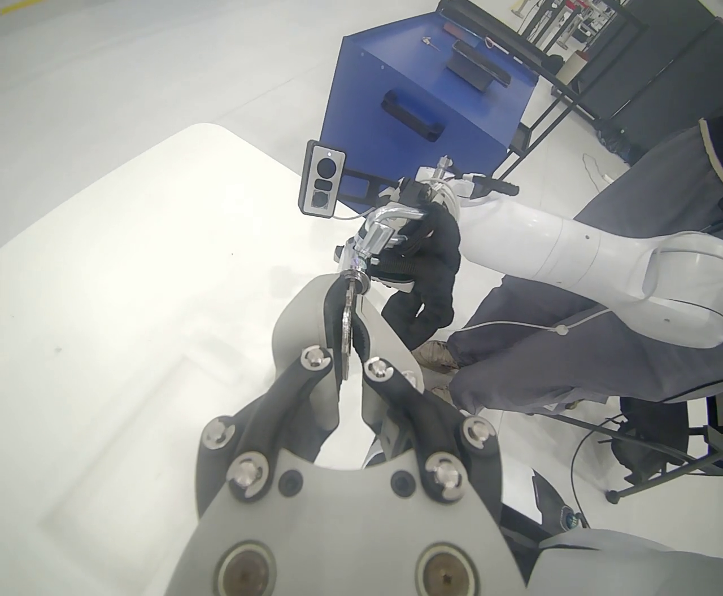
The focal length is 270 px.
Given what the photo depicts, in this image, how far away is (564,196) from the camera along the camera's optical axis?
2395 mm

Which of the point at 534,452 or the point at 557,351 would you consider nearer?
the point at 557,351

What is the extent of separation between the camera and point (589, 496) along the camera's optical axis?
1.17 metres

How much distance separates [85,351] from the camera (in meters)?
0.32

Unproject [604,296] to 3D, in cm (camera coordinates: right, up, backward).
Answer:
(32.9, 0.2, -33.4)

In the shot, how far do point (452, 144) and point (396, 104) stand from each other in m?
0.14

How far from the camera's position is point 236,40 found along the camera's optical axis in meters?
1.81

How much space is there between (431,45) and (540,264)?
74.0 centimetres

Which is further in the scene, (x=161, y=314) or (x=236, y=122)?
(x=236, y=122)

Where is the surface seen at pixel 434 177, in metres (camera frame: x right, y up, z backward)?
(0.086, 0.125, -0.277)

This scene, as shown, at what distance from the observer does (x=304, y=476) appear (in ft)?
0.20

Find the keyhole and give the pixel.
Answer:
[356,277]

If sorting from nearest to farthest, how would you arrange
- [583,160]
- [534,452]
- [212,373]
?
[212,373], [534,452], [583,160]

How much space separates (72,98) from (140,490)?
1965 millimetres

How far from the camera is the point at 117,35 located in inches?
59.43

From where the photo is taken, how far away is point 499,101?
25.80 inches

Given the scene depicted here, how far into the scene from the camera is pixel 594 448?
1.29 meters

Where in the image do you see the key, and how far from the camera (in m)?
[347, 339], 0.118 m

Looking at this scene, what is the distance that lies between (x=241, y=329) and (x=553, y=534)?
3.180 feet
